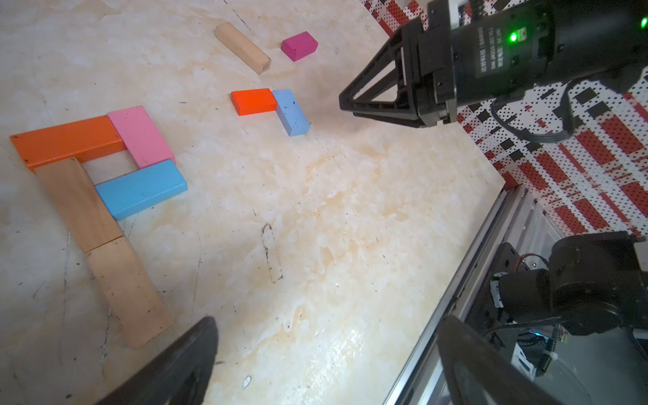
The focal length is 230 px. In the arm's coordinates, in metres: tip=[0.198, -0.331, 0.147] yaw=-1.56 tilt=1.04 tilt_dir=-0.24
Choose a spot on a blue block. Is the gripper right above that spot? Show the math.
Blue block: at (140, 191)
Spot straight below the gripper: (268, 334)
Error right in the picture ≈ -0.125 m
Error up in the picture ≈ 0.099 m
Picture right, in the arm's axes = (cos(yaw), sin(yaw)) = (cos(-1.56), sin(-1.56)) = (0.011, -1.000)
Picture up, in the arm's axes = (-sin(yaw), cos(yaw)) = (1.000, 0.011)
Move = error right × picture right + error up × picture up = -0.125 × (0.011, -1.000) + 0.099 × (1.000, 0.011) = (0.098, 0.126) m
Target = tip + move = (0.198, -0.331) + (0.098, 0.126) = (0.296, -0.205) m
Distance to move = √(0.098² + 0.126²) = 0.160 m
Lined up (within 0.02 m)? 0.160 ≥ 0.02, so no
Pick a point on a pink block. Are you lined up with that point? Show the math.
Pink block: at (140, 137)
Spot straight below the gripper: (268, 334)
Error right in the picture ≈ -0.140 m
Error up in the picture ≈ 0.149 m
Picture right, in the arm's axes = (cos(yaw), sin(yaw)) = (cos(-1.56), sin(-1.56)) = (0.011, -1.000)
Picture up, in the arm's axes = (-sin(yaw), cos(yaw)) = (1.000, 0.011)
Move = error right × picture right + error up × picture up = -0.140 × (0.011, -1.000) + 0.149 × (1.000, 0.011) = (0.147, 0.142) m
Target = tip + move = (0.198, -0.331) + (0.147, 0.142) = (0.345, -0.189) m
Distance to move = √(0.147² + 0.142²) = 0.204 m
Lined up (within 0.02 m)? 0.204 ≥ 0.02, so no
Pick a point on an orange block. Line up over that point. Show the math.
Orange block: at (66, 140)
Spot straight below the gripper: (268, 334)
Error right in the picture ≈ -0.185 m
Error up in the picture ≈ 0.129 m
Picture right, in the arm's axes = (cos(yaw), sin(yaw)) = (cos(-1.56), sin(-1.56)) = (0.011, -1.000)
Picture up, in the arm's axes = (-sin(yaw), cos(yaw)) = (1.000, 0.011)
Move = error right × picture right + error up × picture up = -0.185 × (0.011, -1.000) + 0.129 × (1.000, 0.011) = (0.127, 0.186) m
Target = tip + move = (0.198, -0.331) + (0.127, 0.186) = (0.325, -0.145) m
Distance to move = √(0.127² + 0.186²) = 0.225 m
Lined up already (within 0.02 m)? 0.225 ≥ 0.02, so no
